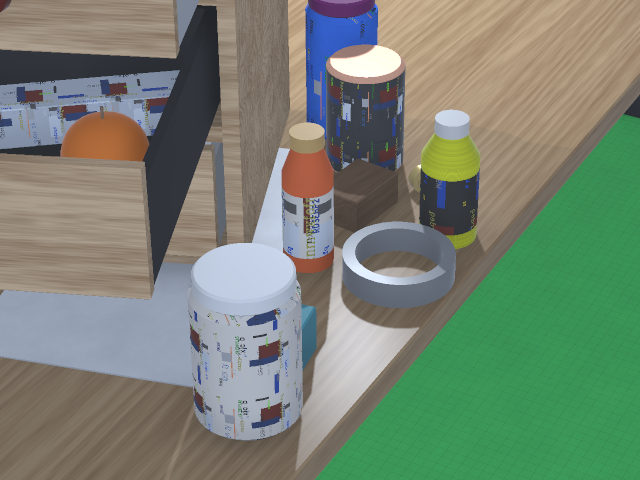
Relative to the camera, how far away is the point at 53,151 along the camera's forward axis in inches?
53.38

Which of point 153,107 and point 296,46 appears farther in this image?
point 296,46

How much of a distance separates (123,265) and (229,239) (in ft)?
0.950

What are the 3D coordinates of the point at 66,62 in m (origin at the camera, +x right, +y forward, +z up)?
(-0.215, 1.423, 0.151)

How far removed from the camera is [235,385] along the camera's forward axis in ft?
4.059

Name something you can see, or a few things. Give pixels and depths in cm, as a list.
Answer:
- block (363, 194): 150.8 cm
- bottle (308, 200): 141.9 cm

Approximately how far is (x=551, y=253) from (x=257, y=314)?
1.474 meters

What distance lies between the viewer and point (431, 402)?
231.8 centimetres

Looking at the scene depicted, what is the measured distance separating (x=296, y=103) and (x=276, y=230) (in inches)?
9.51

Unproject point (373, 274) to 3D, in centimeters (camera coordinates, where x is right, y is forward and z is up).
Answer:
(4.5, 141.9, -2.9)

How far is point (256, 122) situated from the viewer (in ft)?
4.867

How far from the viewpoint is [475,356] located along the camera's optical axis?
2404 millimetres

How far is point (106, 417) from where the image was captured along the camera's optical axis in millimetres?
1300

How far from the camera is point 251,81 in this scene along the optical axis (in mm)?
1440

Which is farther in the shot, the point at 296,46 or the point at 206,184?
the point at 296,46

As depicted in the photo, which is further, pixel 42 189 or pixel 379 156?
pixel 379 156

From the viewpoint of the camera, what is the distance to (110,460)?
4.128 ft

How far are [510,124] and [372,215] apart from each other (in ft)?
0.754
